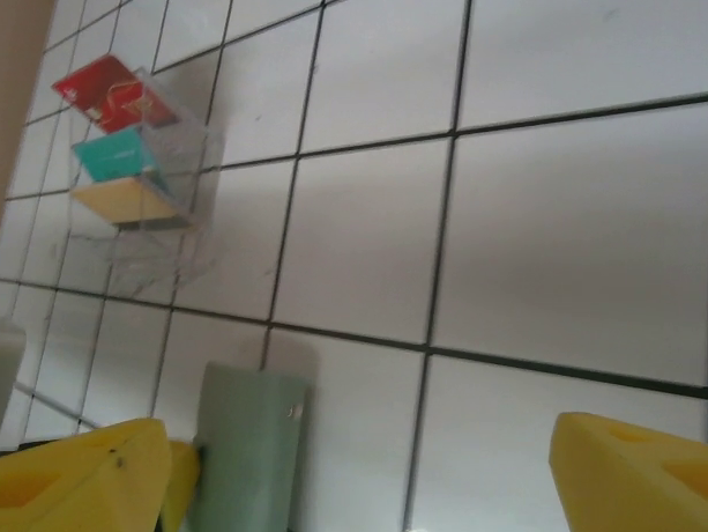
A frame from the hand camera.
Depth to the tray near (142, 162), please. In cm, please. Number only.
28.4
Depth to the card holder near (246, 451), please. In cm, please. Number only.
21.9
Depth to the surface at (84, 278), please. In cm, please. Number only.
40.3
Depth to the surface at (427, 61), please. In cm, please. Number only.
23.0
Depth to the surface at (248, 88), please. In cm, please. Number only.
31.3
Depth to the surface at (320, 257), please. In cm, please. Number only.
24.6
